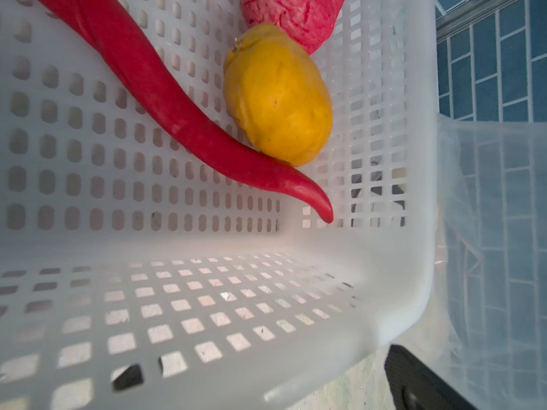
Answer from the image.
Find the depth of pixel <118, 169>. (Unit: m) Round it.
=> about 0.13 metres
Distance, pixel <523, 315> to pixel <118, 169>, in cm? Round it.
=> about 73 centimetres
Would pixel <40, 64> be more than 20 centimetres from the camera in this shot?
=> no
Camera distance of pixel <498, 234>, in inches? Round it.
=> about 19 inches
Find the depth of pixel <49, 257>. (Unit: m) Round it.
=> about 0.11 metres
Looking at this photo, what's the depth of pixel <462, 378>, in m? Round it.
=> about 0.53 metres
